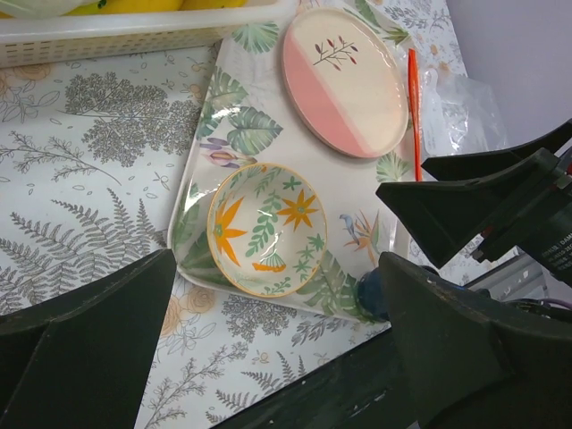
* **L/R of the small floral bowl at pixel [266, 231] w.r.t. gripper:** Left.
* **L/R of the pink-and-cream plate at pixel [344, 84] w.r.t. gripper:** Right.
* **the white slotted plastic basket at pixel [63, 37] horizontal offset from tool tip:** 0.13 m to the left.
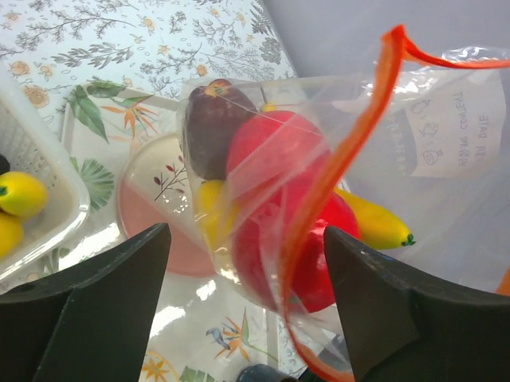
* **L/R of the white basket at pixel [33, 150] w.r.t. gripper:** Left.
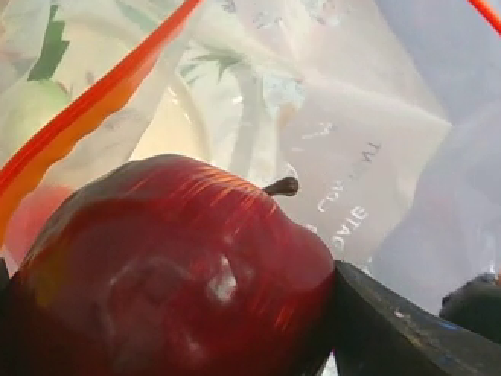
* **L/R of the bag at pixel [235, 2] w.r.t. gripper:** Right.
